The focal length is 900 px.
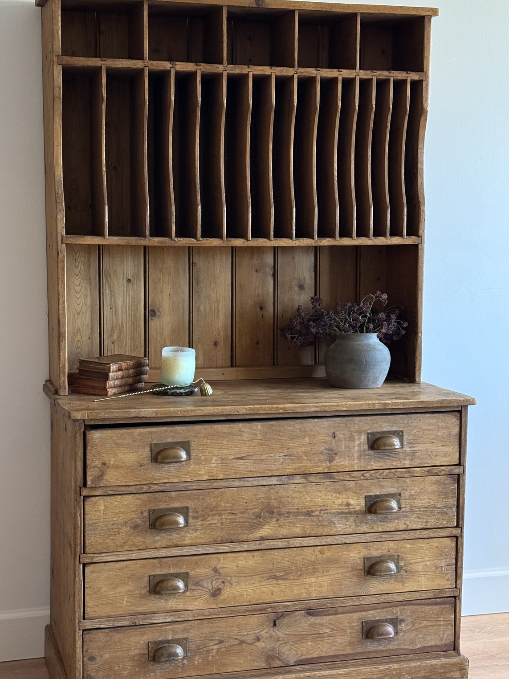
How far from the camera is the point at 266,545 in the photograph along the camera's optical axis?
7.92 feet

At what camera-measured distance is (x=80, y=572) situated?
229cm

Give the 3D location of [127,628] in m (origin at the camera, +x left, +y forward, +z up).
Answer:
(0.33, 2.33, -0.76)

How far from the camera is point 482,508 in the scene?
10.3 ft

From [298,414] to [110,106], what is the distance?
1077 millimetres

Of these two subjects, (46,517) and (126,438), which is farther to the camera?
(46,517)

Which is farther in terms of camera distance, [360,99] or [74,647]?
[360,99]

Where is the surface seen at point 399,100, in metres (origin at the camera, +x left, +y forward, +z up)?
(-0.44, 2.70, 0.72)

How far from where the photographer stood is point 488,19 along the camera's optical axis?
9.81 ft

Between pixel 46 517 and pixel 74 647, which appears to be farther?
pixel 46 517

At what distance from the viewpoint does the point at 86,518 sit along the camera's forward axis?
2287mm

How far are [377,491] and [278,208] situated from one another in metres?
0.90

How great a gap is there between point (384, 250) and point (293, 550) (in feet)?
3.45

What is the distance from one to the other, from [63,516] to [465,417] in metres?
1.17

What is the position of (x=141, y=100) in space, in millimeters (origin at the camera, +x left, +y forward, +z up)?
(310, 2483, 658)

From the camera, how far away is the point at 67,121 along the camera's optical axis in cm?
263

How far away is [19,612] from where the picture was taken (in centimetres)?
275

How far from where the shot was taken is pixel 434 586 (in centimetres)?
256

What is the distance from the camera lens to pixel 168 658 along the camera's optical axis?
2353 mm

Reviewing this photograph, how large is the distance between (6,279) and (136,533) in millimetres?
875

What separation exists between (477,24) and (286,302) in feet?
3.68
